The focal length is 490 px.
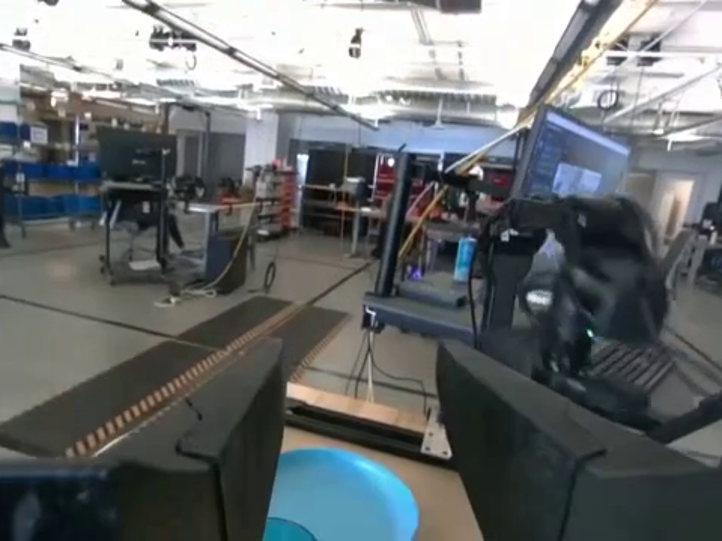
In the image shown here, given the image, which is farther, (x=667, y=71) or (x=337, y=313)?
(x=667, y=71)

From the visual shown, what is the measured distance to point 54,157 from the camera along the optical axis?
259.69 inches

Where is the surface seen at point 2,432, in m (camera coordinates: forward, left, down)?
(2.320, 1.839, 0.830)

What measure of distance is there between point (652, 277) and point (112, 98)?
25.338ft

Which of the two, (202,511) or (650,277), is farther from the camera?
(650,277)

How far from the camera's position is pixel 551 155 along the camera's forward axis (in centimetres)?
114.5

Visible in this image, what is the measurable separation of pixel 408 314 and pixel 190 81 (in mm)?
6610

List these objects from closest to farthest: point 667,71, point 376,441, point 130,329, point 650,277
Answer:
point 650,277 < point 376,441 < point 130,329 < point 667,71

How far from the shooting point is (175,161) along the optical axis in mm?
5451

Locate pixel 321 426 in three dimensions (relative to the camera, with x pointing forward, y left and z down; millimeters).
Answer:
(950, 80, 305)

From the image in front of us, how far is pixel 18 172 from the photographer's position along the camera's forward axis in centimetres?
618.3

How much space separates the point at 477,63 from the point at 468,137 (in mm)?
934

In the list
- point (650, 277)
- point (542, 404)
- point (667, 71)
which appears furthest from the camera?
point (667, 71)

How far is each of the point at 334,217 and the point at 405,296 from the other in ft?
19.427

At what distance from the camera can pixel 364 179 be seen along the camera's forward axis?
717.1 centimetres

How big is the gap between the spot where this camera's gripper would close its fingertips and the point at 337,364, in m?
3.690

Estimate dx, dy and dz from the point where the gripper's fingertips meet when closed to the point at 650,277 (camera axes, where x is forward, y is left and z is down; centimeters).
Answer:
(40.0, -28.6, -1.3)

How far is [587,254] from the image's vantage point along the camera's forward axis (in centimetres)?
53.1

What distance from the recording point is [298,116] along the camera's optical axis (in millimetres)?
6992

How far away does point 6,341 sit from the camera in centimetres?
334.5

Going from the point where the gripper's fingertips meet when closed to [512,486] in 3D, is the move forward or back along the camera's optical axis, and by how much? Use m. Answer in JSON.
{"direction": "back", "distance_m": 0.034}

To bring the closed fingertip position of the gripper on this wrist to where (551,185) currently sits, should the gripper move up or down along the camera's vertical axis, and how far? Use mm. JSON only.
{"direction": "up", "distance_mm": 224}

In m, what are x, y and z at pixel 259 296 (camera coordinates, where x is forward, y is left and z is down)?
(5.288, 1.122, 0.289)

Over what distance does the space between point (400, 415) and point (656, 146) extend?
6707mm

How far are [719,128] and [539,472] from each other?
25.247 ft

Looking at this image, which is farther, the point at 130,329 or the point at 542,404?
the point at 130,329

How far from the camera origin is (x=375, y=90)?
6.750 metres
